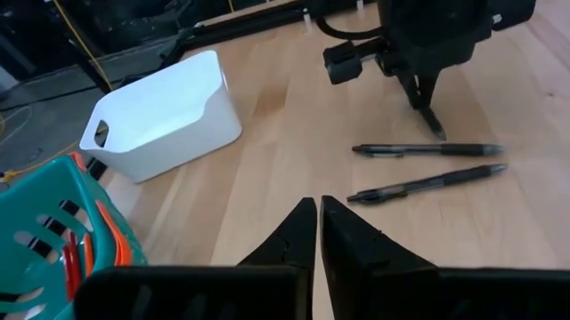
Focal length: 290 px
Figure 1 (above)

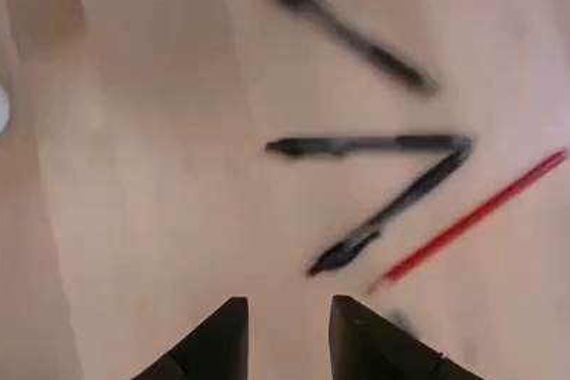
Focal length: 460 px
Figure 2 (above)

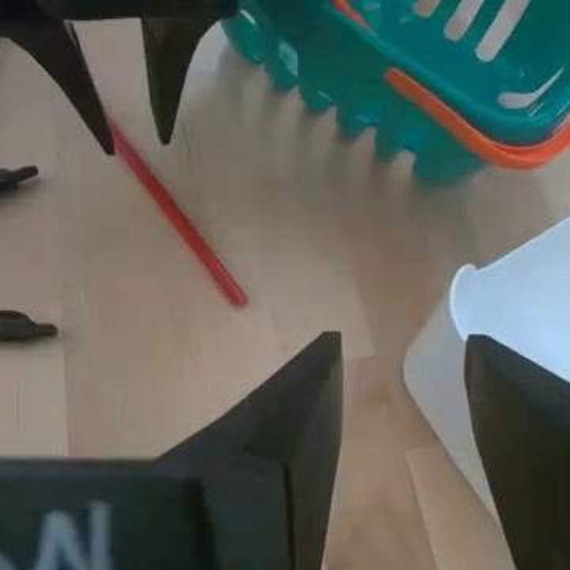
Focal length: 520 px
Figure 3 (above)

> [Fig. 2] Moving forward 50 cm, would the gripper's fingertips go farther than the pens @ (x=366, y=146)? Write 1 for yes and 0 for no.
1
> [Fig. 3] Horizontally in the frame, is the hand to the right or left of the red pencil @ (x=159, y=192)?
right
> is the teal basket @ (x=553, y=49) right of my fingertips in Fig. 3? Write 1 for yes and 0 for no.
1
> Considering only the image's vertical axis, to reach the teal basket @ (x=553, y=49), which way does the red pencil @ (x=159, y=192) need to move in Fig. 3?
up
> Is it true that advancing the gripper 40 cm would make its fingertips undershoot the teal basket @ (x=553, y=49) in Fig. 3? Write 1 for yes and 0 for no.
0
